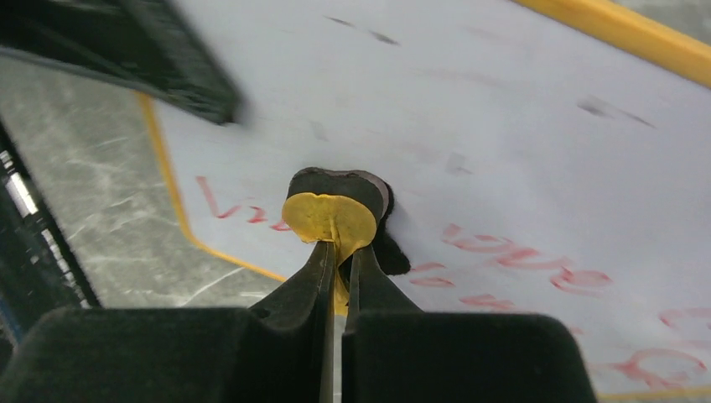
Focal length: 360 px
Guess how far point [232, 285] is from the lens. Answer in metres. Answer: Estimated at 0.260 metres.
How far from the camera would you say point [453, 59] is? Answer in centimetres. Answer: I'd say 9.2 centimetres.
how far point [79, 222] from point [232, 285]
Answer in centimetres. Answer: It comes to 12.2 centimetres.
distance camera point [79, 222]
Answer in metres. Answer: 0.262 metres, roughly.
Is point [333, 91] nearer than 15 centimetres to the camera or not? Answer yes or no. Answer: yes
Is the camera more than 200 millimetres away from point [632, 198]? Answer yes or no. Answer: no
